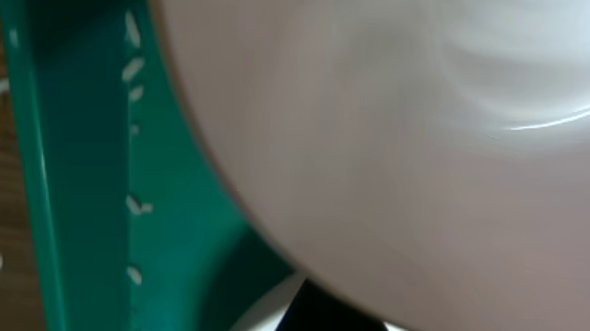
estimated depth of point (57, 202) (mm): 113
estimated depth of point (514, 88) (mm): 108
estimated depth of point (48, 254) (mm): 120
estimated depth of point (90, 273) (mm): 129
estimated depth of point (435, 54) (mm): 103
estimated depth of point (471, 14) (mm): 99
